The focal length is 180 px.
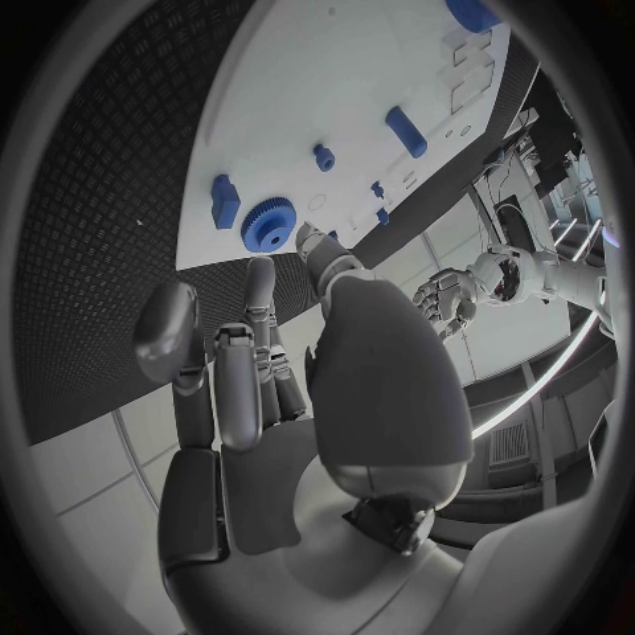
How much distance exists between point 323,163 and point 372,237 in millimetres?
450

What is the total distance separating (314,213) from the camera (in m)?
0.221

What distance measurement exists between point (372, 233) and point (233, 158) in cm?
45.1

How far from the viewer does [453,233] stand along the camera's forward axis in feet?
3.557

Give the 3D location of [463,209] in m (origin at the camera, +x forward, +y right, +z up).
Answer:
(0.955, 1.124, 0.638)

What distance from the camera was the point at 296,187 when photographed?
0.525ft

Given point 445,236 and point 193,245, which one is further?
point 445,236

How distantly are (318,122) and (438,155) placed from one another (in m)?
0.262

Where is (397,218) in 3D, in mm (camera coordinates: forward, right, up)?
(489, 264, 244)

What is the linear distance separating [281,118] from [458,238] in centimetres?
155.8

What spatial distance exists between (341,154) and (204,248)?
15.6cm

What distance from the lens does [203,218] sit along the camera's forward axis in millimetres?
128

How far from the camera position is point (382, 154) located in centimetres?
17.1

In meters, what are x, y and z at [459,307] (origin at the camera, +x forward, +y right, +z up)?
(0.289, 0.297, 0.015)

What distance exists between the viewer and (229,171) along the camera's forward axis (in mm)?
107

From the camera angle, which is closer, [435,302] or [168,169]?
[168,169]

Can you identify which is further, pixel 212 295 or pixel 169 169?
pixel 212 295

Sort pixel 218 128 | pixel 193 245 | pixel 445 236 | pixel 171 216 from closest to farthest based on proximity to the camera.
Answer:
pixel 218 128
pixel 171 216
pixel 193 245
pixel 445 236

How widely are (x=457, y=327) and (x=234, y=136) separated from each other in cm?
39.4

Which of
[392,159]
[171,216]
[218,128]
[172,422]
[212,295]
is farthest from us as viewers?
[172,422]

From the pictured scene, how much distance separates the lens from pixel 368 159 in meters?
0.171

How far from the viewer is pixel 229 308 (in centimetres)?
34.3

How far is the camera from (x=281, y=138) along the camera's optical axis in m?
0.104
